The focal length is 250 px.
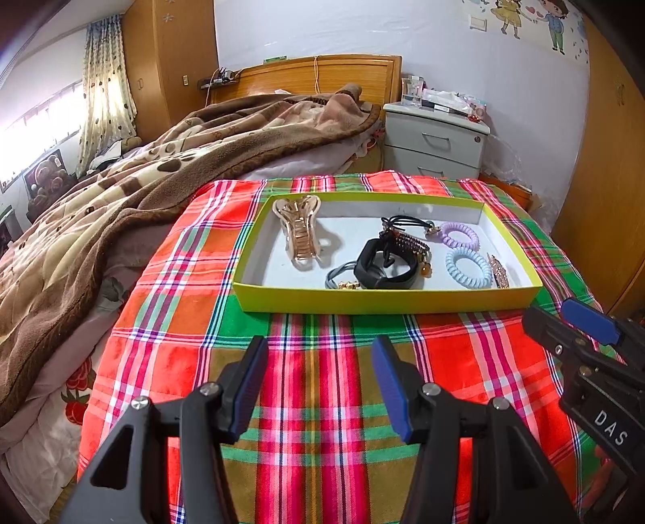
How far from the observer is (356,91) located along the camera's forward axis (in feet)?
2.601

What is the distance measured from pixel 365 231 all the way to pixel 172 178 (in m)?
0.409

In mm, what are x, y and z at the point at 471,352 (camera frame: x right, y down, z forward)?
(119, 59, 161)

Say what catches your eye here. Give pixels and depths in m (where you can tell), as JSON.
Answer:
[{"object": "grey nightstand", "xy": [435, 141], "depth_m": 0.729}, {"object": "black band", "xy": [385, 270]}, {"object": "plaid cloth", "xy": [323, 383], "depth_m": 0.157}, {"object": "brown blanket", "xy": [141, 169], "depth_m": 0.616}]

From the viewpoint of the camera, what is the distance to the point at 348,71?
0.975 metres

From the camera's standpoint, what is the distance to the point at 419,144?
0.772 m

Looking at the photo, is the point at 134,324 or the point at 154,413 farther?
the point at 134,324

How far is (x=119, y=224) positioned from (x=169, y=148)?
70.4 cm

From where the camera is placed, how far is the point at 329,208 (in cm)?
29.1

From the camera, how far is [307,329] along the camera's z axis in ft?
0.621

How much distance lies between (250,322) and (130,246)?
1.057ft

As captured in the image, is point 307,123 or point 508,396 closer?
point 508,396

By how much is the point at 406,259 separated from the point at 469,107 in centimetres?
100.0

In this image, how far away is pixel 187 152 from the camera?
2.315 ft

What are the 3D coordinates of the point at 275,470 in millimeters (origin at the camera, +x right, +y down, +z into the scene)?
(-27, 117, 115)

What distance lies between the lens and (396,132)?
2.557 ft

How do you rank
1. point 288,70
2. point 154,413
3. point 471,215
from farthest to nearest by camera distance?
point 288,70
point 471,215
point 154,413

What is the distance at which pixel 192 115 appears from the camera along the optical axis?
3.375 ft
